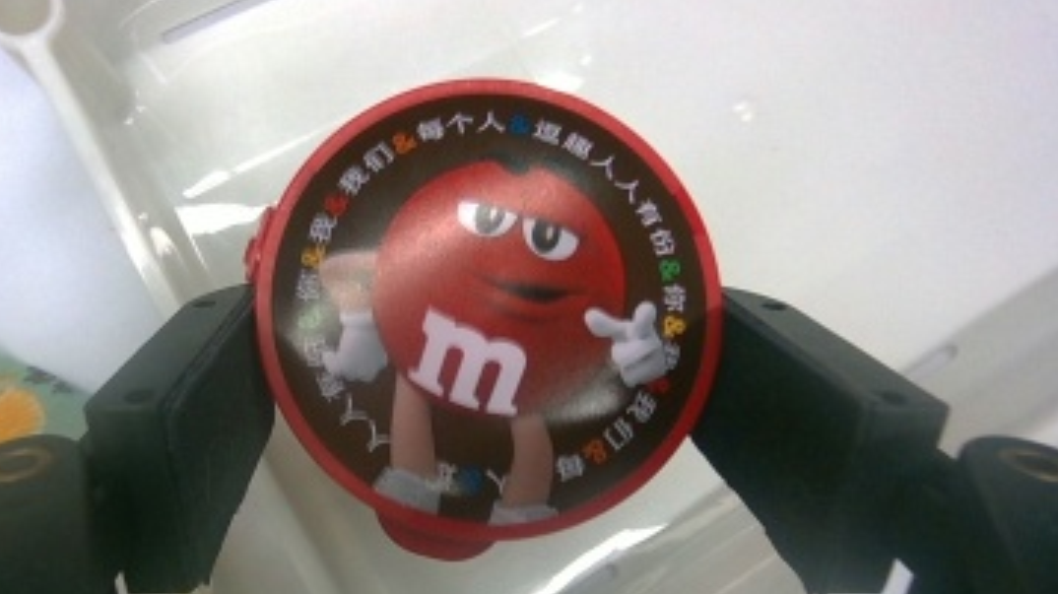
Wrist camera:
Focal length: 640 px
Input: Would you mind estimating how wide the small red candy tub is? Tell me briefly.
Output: About 6.6 centimeters, judging by the image.
